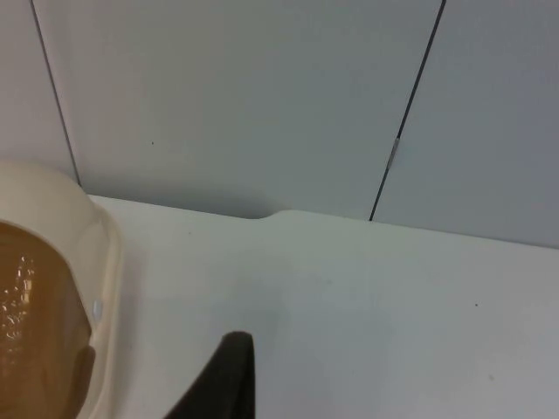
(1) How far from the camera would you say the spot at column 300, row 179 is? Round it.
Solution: 67 cm
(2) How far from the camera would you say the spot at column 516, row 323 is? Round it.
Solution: 63 cm
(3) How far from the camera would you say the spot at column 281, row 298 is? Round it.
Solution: 62 cm
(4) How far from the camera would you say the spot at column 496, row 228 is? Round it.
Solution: 69 cm
